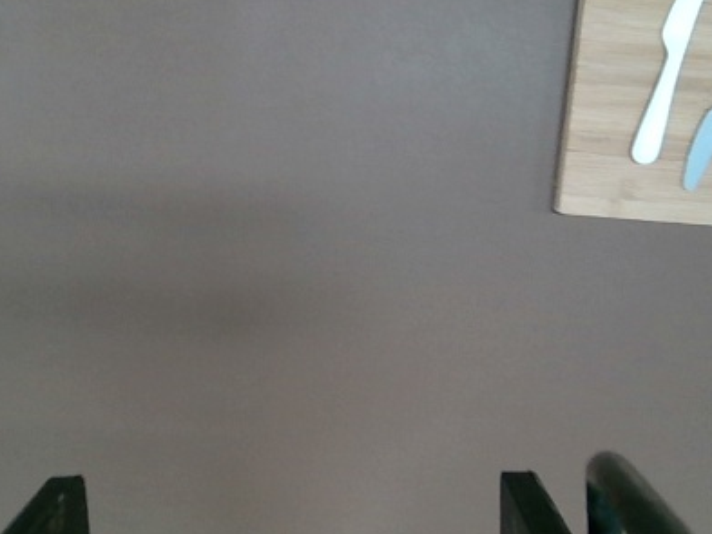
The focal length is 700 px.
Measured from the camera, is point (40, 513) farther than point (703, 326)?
nope
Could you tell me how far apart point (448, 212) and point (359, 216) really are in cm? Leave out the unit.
7.9
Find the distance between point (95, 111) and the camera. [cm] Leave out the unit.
59.8
